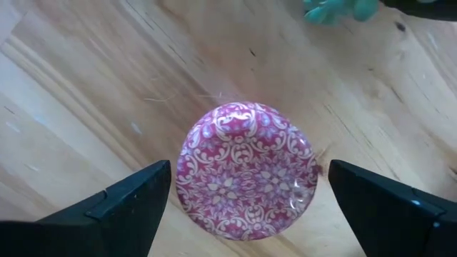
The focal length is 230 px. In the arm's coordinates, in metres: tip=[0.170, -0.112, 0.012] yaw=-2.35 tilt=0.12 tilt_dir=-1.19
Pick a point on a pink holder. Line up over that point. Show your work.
Pink holder: at (245, 168)
Spot straight below the gripper: (255, 167)
Error right in the image ≈ -0.006 m
Error up in the image ≈ 0.004 m
Image right, in the arm's axes = (cos(yaw), sin(yaw)) = (cos(-2.35), sin(-2.35)) = (-0.703, -0.711)
Image up, in the arm's axes = (-sin(yaw), cos(yaw)) = (0.711, -0.703)
Move = error right × image right + error up × image up = -0.006 × (-0.703, -0.711) + 0.004 × (0.711, -0.703) = (0.007, 0.001) m
Goal = tip + move = (0.170, -0.112) + (0.007, 0.001) = (0.177, -0.111) m
Length of the move = √(0.007² + 0.001²) = 0.007 m
Lined up before the move (within 0.02 m)? 0.007 < 0.02, so yes
